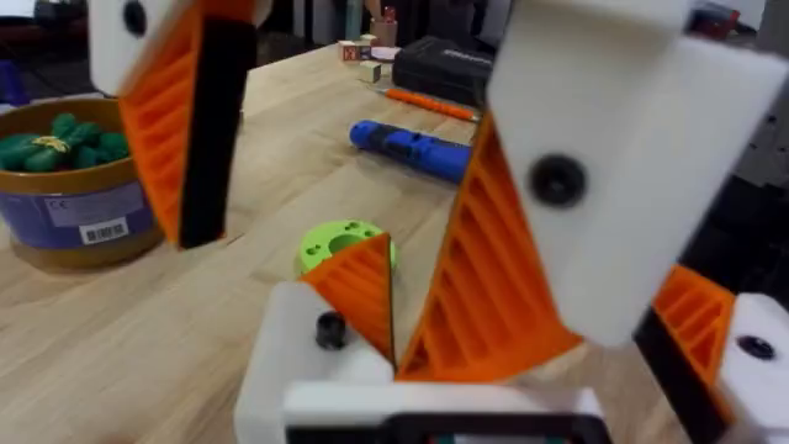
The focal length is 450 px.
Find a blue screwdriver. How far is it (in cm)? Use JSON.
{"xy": [413, 147], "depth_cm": 56.1}
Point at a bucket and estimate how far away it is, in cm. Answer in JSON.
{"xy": [74, 211], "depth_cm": 33.1}
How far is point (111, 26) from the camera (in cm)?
15.6
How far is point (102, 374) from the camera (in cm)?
30.2
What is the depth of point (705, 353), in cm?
14.8
